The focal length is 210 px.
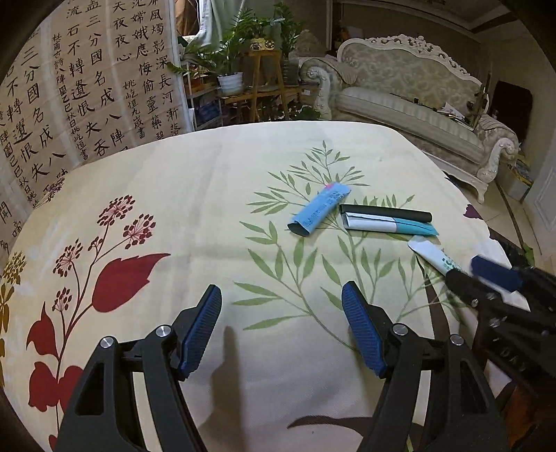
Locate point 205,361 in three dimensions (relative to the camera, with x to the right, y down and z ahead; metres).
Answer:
(-0.045, 0.077, 0.106)

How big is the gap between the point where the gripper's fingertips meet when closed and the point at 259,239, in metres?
0.052

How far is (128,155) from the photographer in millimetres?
295

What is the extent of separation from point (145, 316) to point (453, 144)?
1.800 meters

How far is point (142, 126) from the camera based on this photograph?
2.469ft

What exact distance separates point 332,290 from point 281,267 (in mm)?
39

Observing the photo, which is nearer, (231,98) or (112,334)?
(112,334)

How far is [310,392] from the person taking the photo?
95 mm

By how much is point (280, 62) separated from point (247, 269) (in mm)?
1429

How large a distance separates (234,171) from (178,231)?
3.87 inches

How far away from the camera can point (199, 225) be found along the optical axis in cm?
17.9

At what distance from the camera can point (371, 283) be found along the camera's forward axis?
140 millimetres

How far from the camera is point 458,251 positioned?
15.3 cm

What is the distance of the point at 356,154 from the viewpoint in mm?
263

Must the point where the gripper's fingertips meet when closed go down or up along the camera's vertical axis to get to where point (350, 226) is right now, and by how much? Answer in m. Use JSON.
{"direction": "up", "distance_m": 0.041}

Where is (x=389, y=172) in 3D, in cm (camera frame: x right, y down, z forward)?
(13.7, -7.8, 23.7)

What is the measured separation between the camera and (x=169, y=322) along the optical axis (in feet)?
0.395

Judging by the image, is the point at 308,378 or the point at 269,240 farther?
the point at 269,240

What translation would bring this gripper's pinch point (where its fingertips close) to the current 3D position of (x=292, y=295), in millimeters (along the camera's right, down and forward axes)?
(8, 6, 6)

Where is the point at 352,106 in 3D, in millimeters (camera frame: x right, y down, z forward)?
(538, -970, 1347)

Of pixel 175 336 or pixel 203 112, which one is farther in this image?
pixel 203 112

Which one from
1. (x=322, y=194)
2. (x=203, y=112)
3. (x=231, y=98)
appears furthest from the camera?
(x=203, y=112)

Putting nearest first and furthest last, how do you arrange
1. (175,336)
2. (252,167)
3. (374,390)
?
(175,336) < (374,390) < (252,167)

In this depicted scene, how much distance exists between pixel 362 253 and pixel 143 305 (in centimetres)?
17.2

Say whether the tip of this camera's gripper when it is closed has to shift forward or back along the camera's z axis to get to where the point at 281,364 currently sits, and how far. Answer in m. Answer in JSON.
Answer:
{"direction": "back", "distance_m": 0.024}

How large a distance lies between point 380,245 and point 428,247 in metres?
0.047

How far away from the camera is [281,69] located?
1080 millimetres
